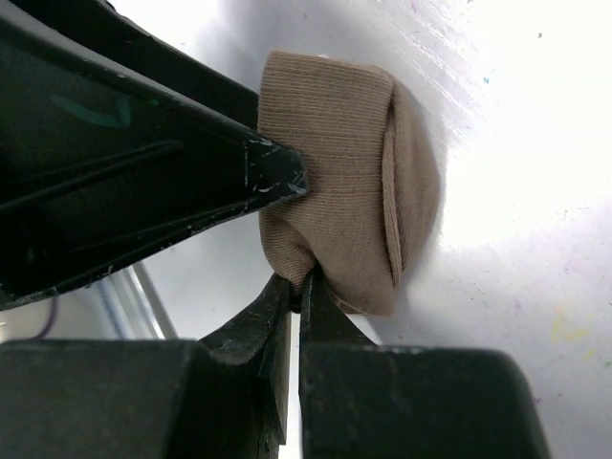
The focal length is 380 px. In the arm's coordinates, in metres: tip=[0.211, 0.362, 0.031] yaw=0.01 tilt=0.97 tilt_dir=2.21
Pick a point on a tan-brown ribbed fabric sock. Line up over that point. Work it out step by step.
Tan-brown ribbed fabric sock: at (361, 222)
Where the gripper would land: (333, 264)
Offset right in the image ≈ 0.032 m
Offset up in the image ≈ 0.024 m
Image right, in the arm's axes = (cos(yaw), sin(yaw)) = (cos(0.01), sin(0.01)) = (1.000, 0.010)
Image up, in the arm's axes = (-sin(yaw), cos(yaw)) = (-0.010, 1.000)
Move = offset right * image right + offset up * image up = 0.032 * (1.000, 0.010) + 0.024 * (-0.010, 1.000) = (0.032, 0.024) m
New position = tip + move = (0.211, 0.362) + (0.032, 0.024) = (0.243, 0.386) m
Distance to move = sqrt(0.032^2 + 0.024^2) = 0.040 m
Lined up already (within 0.02 m)? 0.040 >= 0.02, so no
